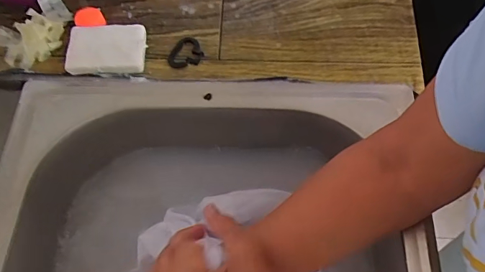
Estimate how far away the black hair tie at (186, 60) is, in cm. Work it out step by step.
Opposite edges: (167, 57), (204, 57)
True size ≈ 4.0 cm
Size in pixels = 204 − 167 = 37 px
Focal length ≈ 400 px
Distance from the camera = focal length × true size / size in pixels = 400 × 4.0 / 37 = 43.2 cm
